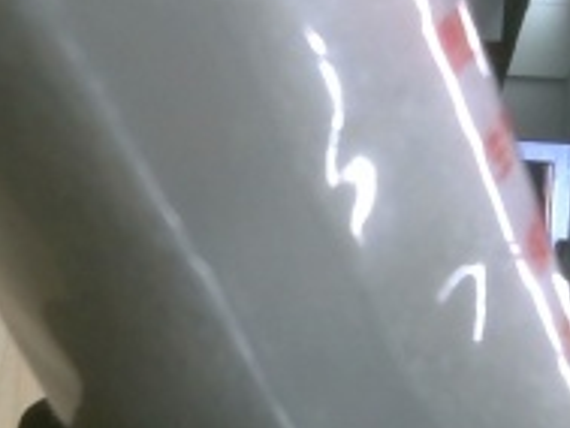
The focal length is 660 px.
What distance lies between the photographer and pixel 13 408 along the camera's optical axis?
281 mm

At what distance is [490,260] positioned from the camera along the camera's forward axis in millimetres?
54

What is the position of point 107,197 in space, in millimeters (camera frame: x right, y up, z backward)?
(-13, 1, -49)

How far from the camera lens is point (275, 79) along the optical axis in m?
0.049

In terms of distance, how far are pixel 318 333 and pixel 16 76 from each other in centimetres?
2.9

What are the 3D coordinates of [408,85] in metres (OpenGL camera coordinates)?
(0.010, 0.010, -0.052)

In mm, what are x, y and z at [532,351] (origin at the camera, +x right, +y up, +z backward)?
(22, -12, -55)

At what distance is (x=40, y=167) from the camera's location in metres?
0.049

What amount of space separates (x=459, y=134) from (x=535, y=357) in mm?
21

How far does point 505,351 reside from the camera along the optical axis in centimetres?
5.5

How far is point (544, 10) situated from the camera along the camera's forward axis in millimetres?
3592

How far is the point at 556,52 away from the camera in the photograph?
3604 millimetres

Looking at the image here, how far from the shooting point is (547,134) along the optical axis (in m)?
3.644

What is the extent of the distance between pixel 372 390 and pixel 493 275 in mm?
14

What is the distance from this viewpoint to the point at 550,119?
3.642 metres

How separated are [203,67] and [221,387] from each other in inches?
0.97
